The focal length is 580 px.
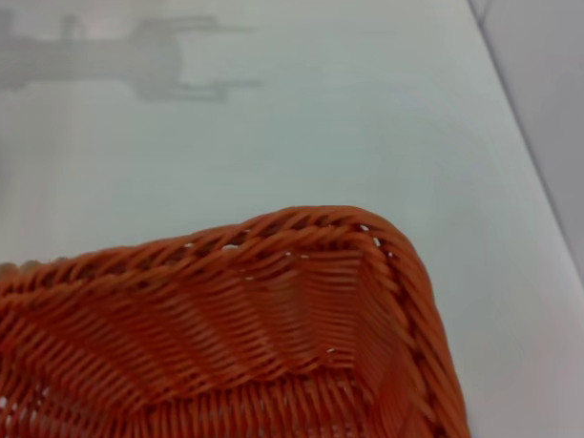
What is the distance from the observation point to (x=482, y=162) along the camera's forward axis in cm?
40.2

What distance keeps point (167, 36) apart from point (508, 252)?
298mm

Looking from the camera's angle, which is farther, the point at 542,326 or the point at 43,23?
the point at 43,23

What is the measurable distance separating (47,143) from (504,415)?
32.5 cm

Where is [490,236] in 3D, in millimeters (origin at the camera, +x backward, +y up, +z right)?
(-368, -11, 127)

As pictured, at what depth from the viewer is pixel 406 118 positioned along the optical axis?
421mm

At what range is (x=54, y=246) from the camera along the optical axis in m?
0.346

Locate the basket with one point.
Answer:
(304, 306)

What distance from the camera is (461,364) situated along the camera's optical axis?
317 millimetres

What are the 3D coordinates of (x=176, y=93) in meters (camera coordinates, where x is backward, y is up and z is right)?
(-0.421, 0.090, -0.084)

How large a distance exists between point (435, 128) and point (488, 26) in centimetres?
11.2

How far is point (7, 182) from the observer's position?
0.370 m

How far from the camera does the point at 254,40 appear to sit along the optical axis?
457 millimetres

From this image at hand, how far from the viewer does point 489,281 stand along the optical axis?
1.141ft

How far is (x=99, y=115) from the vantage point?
1.330 ft

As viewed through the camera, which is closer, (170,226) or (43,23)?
(170,226)

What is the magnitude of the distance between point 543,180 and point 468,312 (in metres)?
0.119
